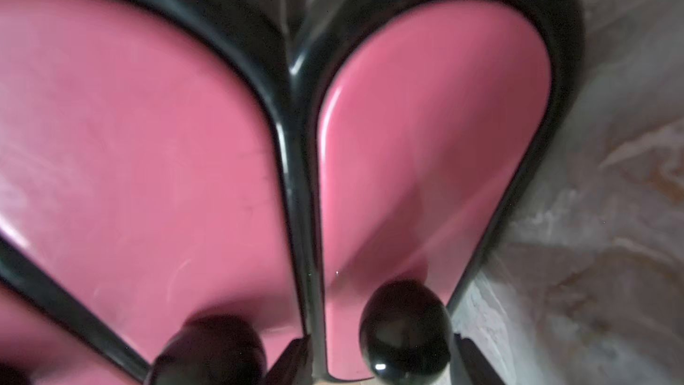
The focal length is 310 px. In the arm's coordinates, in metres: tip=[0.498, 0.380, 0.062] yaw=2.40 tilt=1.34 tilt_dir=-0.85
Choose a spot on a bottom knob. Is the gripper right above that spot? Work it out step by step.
Bottom knob: pixel (404, 335)
Spot straight below the gripper: (385, 354)
Gap right in the picture: about 0.004 m
Gap up in the picture: about 0.010 m
Picture right, in the arm's axes = (cos(yaw), sin(yaw)) = (cos(2.40), sin(2.40)) = (-0.737, 0.675)
Picture up, in the arm's axes = (-sin(yaw), cos(yaw)) = (-0.675, -0.737)
Move = gap right * picture right + gap up * picture up = 0.004 * (-0.737, 0.675) + 0.010 * (-0.675, -0.737) = (-0.010, -0.005) m
Target = tip + move = (0.498, 0.380) + (-0.010, -0.005) = (0.488, 0.375) m
Length of the move = sqrt((-0.010)^2 + (-0.005)^2) = 0.011 m
Lined up (within 0.02 m)? 0.011 < 0.02, so yes
